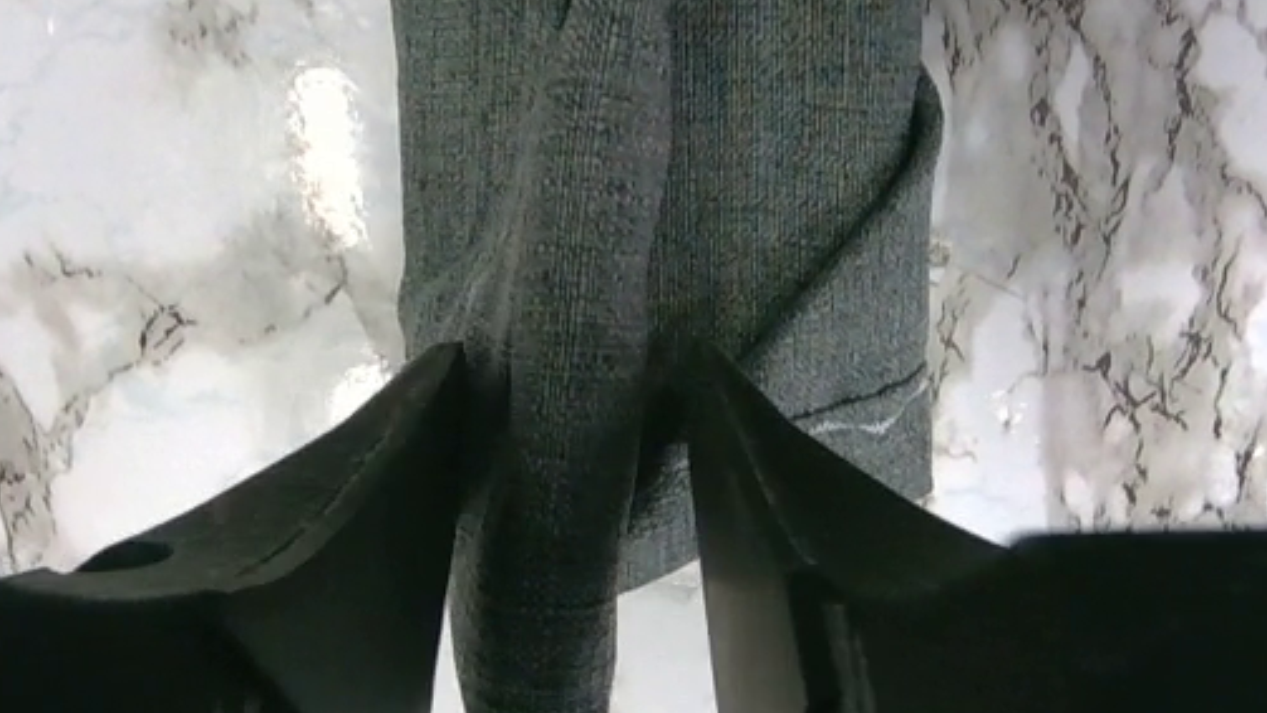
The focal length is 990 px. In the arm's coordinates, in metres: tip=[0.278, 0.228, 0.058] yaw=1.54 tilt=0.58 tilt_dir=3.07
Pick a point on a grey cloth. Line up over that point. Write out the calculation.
Grey cloth: pixel (575, 233)
Spot straight below the gripper: (573, 367)
Gap right in the picture ≈ 0.001 m
Gap up in the picture ≈ 0.022 m
Picture right, in the arm's axes = (cos(yaw), sin(yaw)) = (cos(1.54), sin(1.54)) = (0.031, 1.000)
Picture up, in the arm's axes = (-sin(yaw), cos(yaw)) = (-1.000, 0.031)
Move = gap right * picture right + gap up * picture up = 0.001 * (0.031, 1.000) + 0.022 * (-1.000, 0.031) = (-0.022, 0.002) m
Goal = tip + move = (0.278, 0.228) + (-0.022, 0.002) = (0.256, 0.230) m
Length of the move = sqrt((-0.022)^2 + 0.002^2) = 0.022 m
Lined up to begin with (within 0.02 m)? 0.022 >= 0.02, so no
